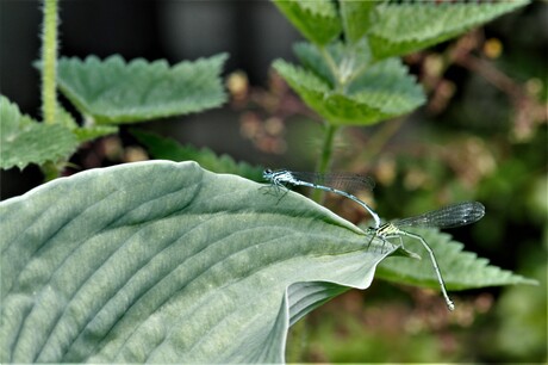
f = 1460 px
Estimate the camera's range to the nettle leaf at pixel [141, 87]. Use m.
0.385
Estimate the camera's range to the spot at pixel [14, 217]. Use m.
0.272
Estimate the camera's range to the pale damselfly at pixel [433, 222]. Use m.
0.358
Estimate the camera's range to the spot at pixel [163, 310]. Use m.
0.279
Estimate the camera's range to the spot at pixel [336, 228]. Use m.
0.279
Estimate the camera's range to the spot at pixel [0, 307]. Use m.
0.276
